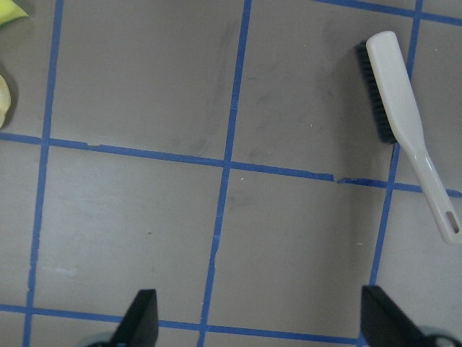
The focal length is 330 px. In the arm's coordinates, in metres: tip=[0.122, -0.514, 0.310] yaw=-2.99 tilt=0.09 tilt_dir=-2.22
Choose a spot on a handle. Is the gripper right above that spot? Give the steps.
Handle: pixel (442, 207)
Going straight down, the gripper lands at: (228, 207)
Error right in the image ≈ 0.267 m
Error up in the image ≈ 0.003 m
Image right, in the arm's axes = (cos(yaw), sin(yaw)) = (cos(-2.99), sin(-2.99)) = (-0.989, -0.151)
Image up, in the arm's axes = (-sin(yaw), cos(yaw)) = (0.151, -0.989)
Move = error right × image right + error up × image up = 0.267 × (-0.989, -0.151) + 0.003 × (0.151, -0.989) = (-0.264, -0.043) m
New position = tip + move = (0.122, -0.514) + (-0.264, -0.043) = (-0.142, -0.557) m
Length of the move = √((-0.264)² + (-0.043)²) = 0.267 m
Lined up (within 0.02 m)? 0.267 ≥ 0.02, so no
